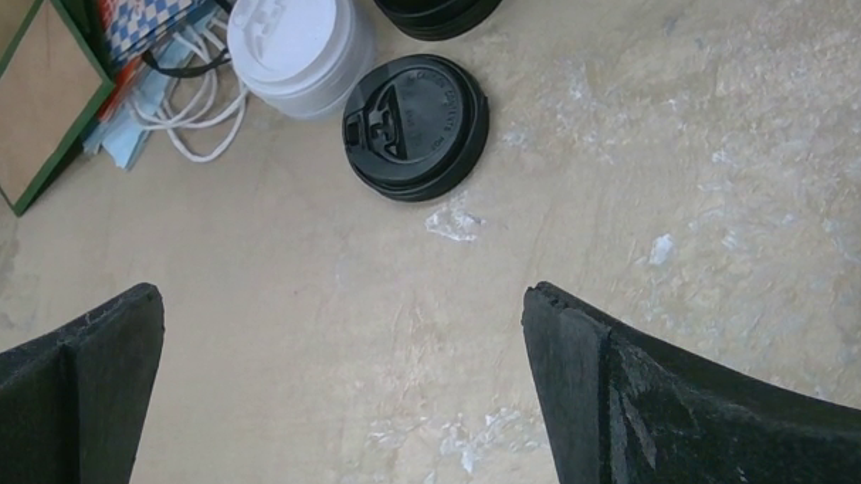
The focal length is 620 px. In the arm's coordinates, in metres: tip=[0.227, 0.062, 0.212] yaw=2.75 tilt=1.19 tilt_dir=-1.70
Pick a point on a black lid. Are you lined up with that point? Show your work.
Black lid: pixel (414, 122)
Going straight down, the gripper lands at: (562, 333)
Gap right in the image ≈ -0.070 m
Gap up in the image ≈ 0.125 m
Image right, in the arm's axes = (cos(yaw), sin(yaw)) = (cos(2.75), sin(2.75)) = (-0.924, 0.382)
Image up, in the arm's axes = (-sin(yaw), cos(yaw)) = (-0.382, -0.924)
Move = gap right × image right + gap up × image up = -0.070 × (-0.924, 0.382) + 0.125 × (-0.382, -0.924) = (0.017, -0.142) m
Goal = tip + move = (0.227, 0.062) + (0.017, -0.142) = (0.244, -0.080) m
Distance to move = √(0.017² + (-0.142)²) = 0.143 m
Lined up (within 0.02 m)? 0.143 ≥ 0.02, so no
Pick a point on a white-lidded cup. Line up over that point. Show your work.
White-lidded cup: pixel (301, 30)
Going straight down, the gripper lands at: (562, 333)
Gap right in the image ≈ -0.132 m
Gap up in the image ≈ 0.190 m
Image right, in the arm's axes = (cos(yaw), sin(yaw)) = (cos(2.75), sin(2.75)) = (-0.924, 0.382)
Image up, in the arm's axes = (-sin(yaw), cos(yaw)) = (-0.382, -0.924)
Move = gap right × image right + gap up × image up = -0.132 × (-0.924, 0.382) + 0.190 × (-0.382, -0.924) = (0.049, -0.226) m
Goal = tip + move = (0.227, 0.062) + (0.049, -0.226) = (0.276, -0.164) m
Distance to move = √(0.049² + (-0.226)²) = 0.231 m
Lined up already (within 0.02 m)? 0.231 ≥ 0.02, so no
